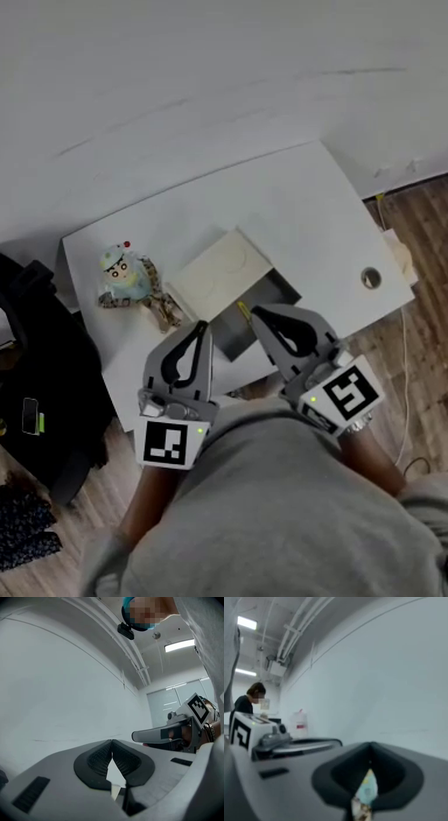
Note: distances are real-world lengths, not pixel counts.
[INFO] the spot at pixel (321, 653) distance from the spot at pixel (315, 700): 73 cm.
[INFO] the spot at pixel (324, 650) distance from the spot at pixel (297, 656): 186 cm.
[INFO] the spot at pixel (355, 649) distance from the spot at pixel (429, 625): 67 cm.
